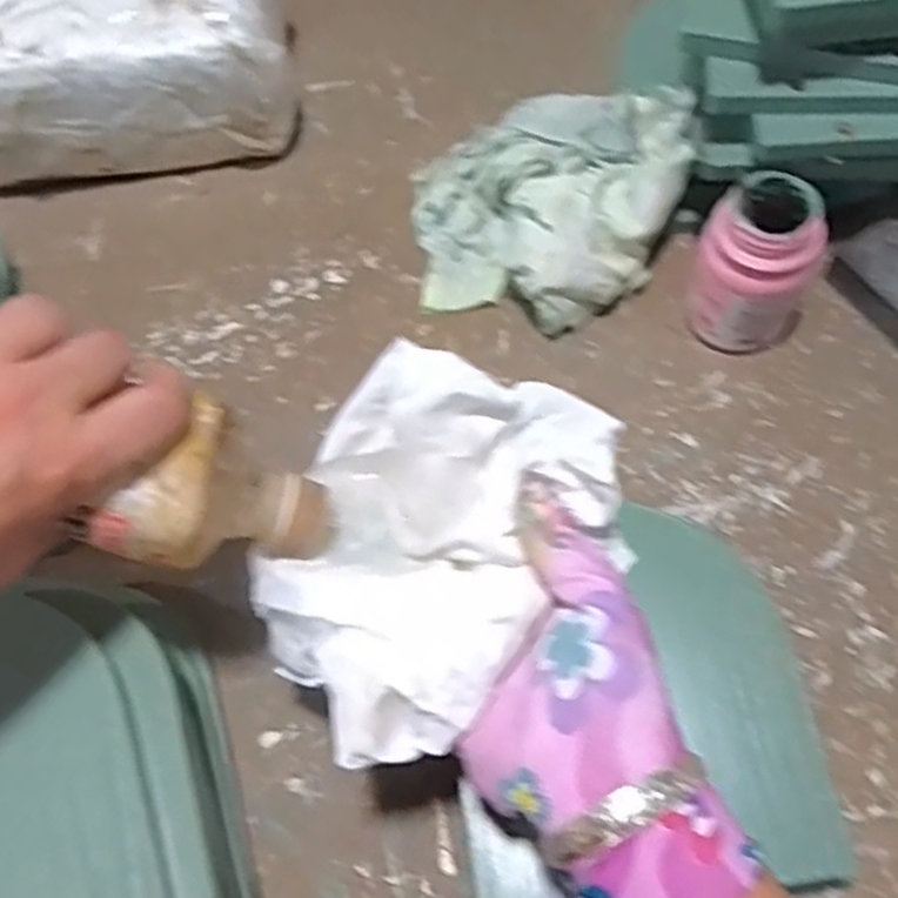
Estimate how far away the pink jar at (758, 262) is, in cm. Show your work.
Edge pixels: (799, 177), (709, 346)
Physical span ≈ 9.9 cm
Span in the image = √((799 − 709)² + (346 − 177)²) = 191 px
Focal length ≈ 880 px
Distance = focal length × physical span ÷ span in the image = 880 × 9.9 ÷ 191 = 45.6 cm
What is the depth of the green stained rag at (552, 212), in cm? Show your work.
Edge pixels: (411, 179), (688, 179)
Physical span ≈ 15.7 cm
Span in the image = 688 − 411 = 277 px
Distance = focal length × physical span ÷ span in the image = 880 × 15.7 ÷ 277 = 49.9 cm
